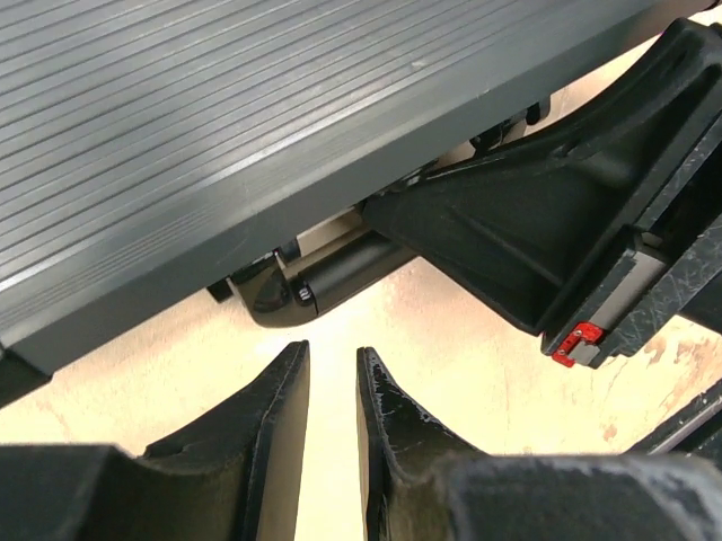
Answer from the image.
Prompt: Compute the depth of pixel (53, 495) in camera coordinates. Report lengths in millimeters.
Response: 31 millimeters

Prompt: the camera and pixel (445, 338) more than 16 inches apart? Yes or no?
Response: no

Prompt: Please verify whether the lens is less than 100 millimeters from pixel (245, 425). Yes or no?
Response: yes

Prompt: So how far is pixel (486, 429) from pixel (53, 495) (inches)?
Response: 11.1 inches

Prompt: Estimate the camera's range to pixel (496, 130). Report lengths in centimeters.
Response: 19.0 centimeters

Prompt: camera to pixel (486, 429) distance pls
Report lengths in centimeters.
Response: 28.4 centimeters

